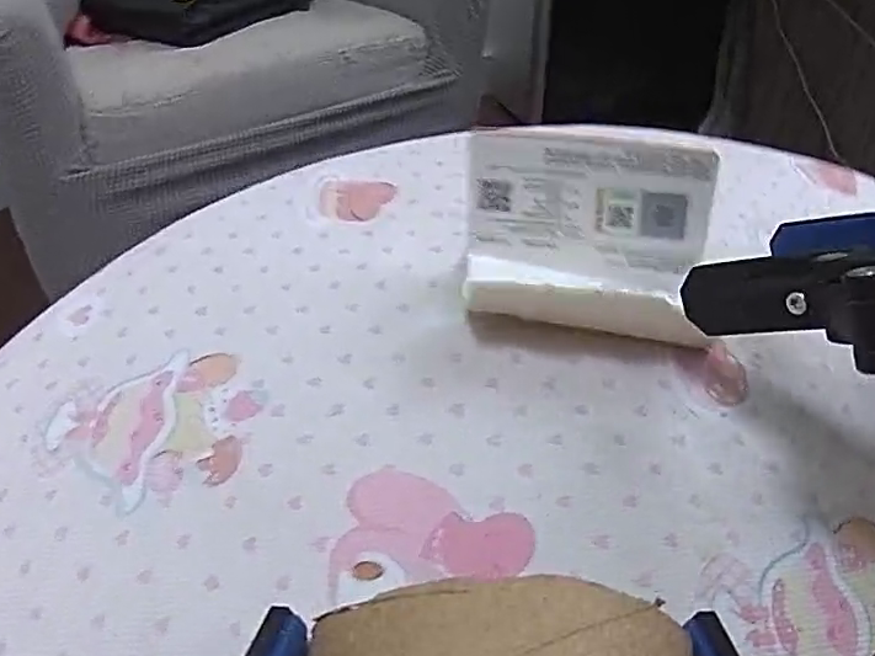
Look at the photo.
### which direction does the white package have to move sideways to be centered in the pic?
left

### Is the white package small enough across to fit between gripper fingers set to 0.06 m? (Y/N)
N.

